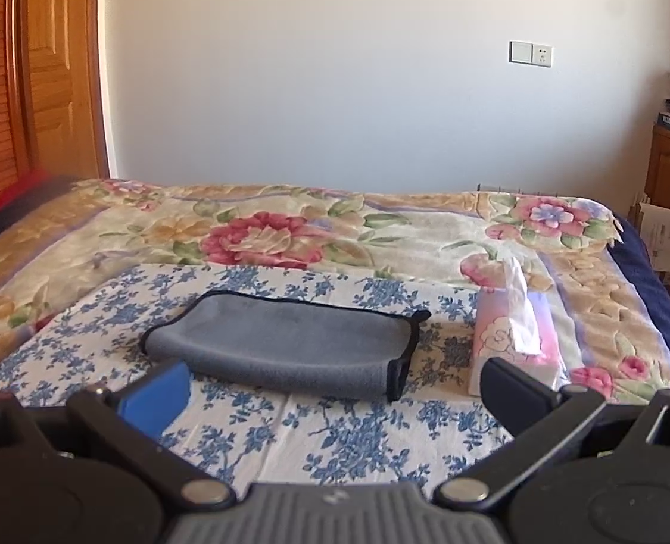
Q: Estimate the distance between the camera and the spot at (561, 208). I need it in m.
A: 0.93 m.
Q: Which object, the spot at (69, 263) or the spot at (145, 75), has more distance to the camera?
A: The spot at (145, 75).
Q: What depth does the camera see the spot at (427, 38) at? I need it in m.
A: 1.48 m.
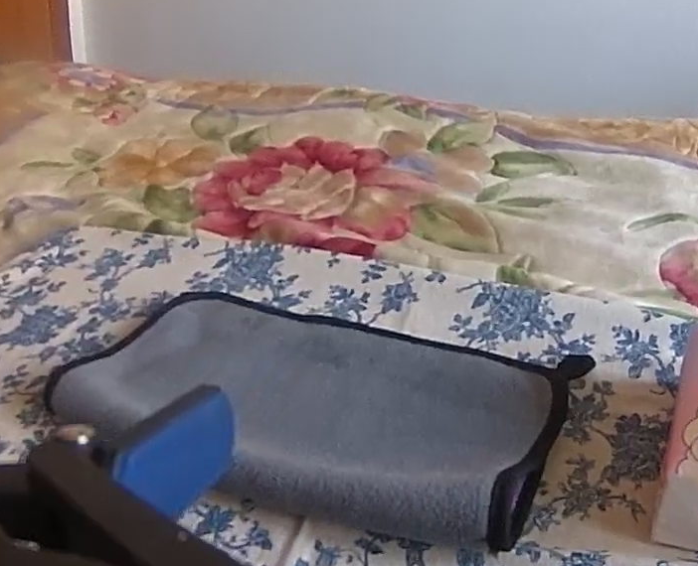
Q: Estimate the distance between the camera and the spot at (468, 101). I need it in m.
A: 1.70 m.
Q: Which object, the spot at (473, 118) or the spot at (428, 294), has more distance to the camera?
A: The spot at (473, 118).
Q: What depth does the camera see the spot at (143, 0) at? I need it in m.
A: 1.89 m.
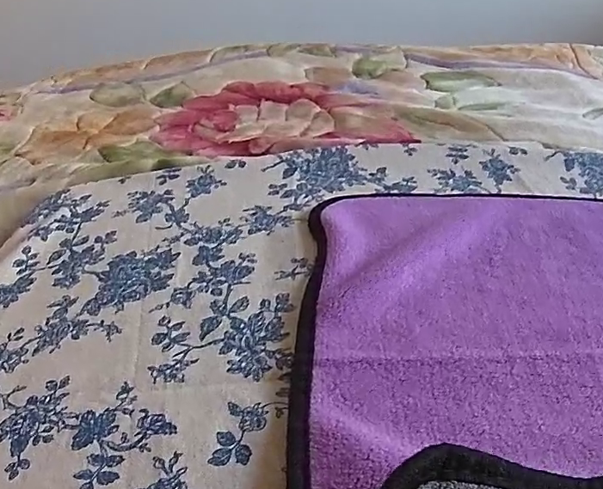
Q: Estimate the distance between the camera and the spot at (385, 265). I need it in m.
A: 0.34 m.
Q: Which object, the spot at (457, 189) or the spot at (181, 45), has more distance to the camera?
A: The spot at (181, 45).
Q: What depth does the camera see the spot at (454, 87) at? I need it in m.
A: 0.77 m.
